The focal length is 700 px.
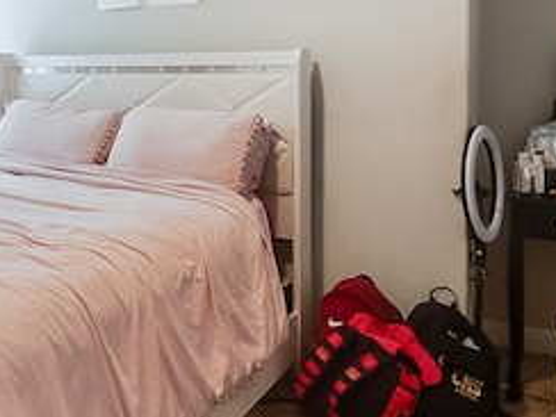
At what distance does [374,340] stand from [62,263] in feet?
3.98

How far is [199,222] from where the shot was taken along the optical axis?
2.14 m

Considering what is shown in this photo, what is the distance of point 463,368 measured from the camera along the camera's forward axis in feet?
8.43

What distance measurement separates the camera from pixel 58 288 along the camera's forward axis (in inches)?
56.5

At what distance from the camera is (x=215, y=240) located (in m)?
2.13

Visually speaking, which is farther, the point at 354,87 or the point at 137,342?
the point at 354,87

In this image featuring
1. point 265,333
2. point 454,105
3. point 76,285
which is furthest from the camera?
point 454,105

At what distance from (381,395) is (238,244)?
62cm

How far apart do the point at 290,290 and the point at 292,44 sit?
1.01m

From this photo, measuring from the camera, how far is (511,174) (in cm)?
341

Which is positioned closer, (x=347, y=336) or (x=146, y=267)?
(x=146, y=267)

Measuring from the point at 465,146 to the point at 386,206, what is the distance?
399mm

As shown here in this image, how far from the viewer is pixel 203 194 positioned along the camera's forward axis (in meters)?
2.43

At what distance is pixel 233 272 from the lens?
2.20 m

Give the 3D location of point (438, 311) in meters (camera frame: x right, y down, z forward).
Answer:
(0.52, 0.33, 2.69)

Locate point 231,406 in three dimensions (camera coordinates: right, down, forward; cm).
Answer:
(-15, 57, 216)

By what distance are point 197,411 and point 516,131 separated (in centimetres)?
212

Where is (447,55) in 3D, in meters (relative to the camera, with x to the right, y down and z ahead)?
(0.62, -0.58, 2.80)

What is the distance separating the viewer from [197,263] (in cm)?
197

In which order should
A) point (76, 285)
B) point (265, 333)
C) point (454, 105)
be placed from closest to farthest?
point (76, 285)
point (265, 333)
point (454, 105)

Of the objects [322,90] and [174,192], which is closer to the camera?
[174,192]

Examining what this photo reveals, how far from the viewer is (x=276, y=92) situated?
2.85 m

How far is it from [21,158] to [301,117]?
1201 millimetres
